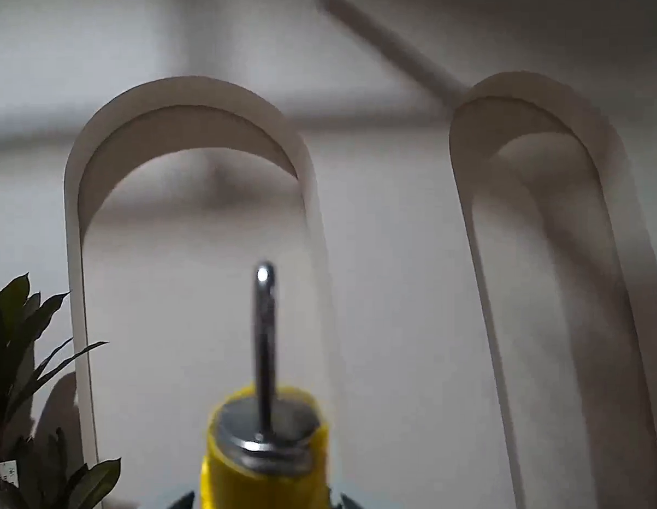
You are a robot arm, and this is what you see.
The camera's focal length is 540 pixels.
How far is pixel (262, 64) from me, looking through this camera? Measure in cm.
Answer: 185.6
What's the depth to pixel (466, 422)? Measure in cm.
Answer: 165.9
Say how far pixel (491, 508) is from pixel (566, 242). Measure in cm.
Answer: 111.5
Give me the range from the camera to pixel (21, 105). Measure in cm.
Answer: 160.7
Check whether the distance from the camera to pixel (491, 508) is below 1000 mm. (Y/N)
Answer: N
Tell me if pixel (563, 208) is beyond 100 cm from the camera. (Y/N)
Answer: Y
